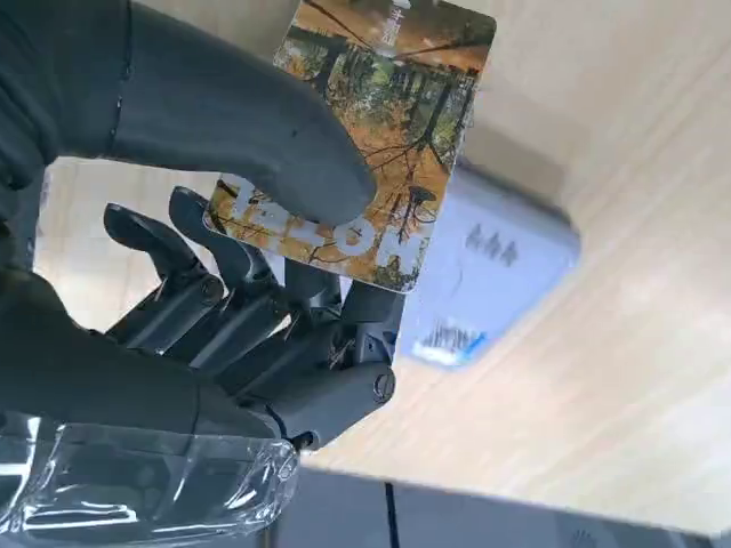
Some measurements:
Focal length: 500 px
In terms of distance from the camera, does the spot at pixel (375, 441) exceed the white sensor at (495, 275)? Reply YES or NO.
YES

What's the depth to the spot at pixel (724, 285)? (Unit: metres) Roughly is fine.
0.25

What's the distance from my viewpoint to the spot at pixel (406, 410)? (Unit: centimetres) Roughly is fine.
30

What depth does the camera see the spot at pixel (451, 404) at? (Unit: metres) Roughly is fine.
0.30

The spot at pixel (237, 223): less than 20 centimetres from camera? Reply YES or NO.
YES

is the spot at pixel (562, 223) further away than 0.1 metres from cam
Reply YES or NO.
YES

